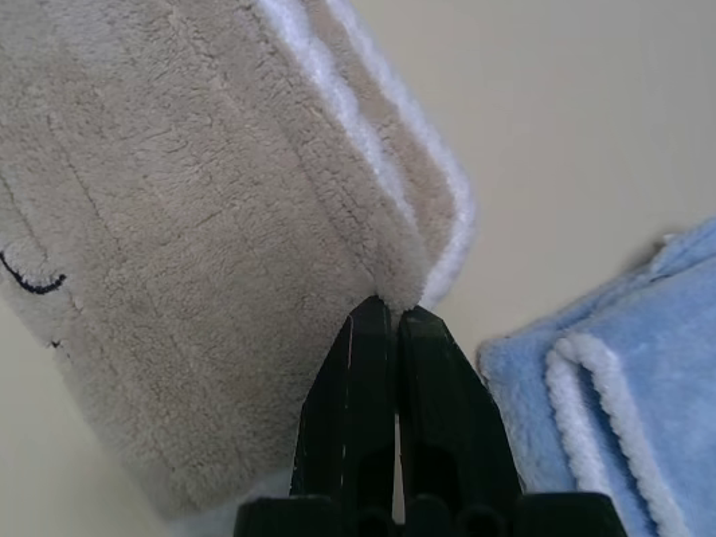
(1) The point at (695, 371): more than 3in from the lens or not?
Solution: Yes.
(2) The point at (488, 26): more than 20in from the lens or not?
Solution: No.
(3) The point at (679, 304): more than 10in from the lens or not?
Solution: No.
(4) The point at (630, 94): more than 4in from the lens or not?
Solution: Yes.
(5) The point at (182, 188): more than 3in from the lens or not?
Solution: Yes.
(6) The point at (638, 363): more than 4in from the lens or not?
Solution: Yes.
